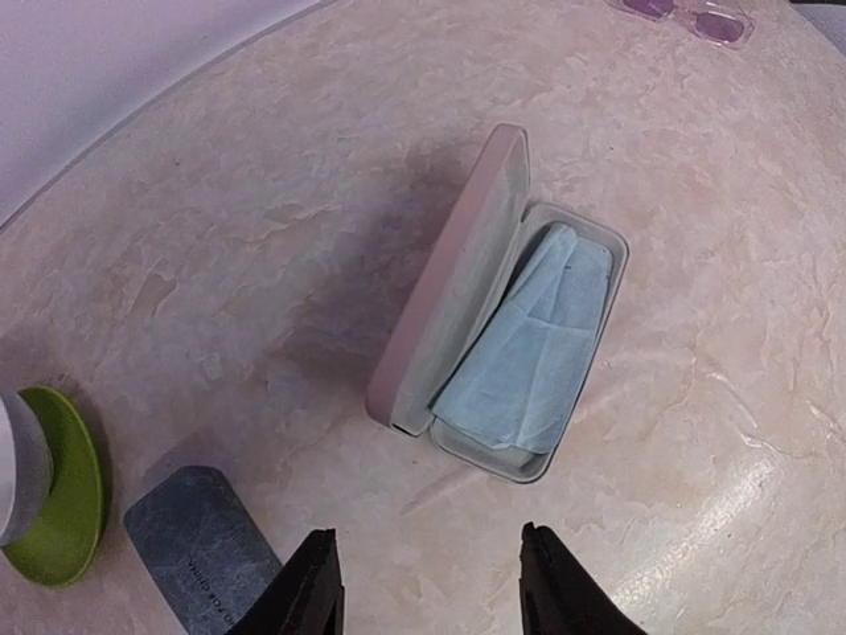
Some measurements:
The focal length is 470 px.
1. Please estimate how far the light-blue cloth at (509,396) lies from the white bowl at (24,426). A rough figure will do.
305 mm
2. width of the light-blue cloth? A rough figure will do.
61 mm
